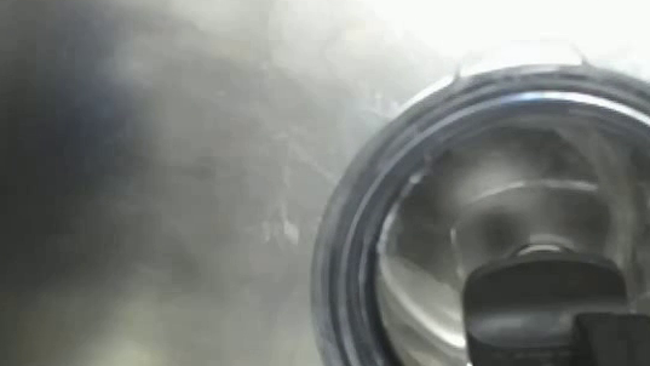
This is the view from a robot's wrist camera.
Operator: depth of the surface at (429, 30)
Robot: Roughly 267 millimetres from the viewpoint.
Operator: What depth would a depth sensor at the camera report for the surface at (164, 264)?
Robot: Looks like 284 millimetres.
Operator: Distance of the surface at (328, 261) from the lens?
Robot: 190 millimetres from the camera.
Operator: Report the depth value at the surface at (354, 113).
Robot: 273 millimetres, roughly.
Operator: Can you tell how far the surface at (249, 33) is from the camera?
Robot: It's about 274 millimetres away.
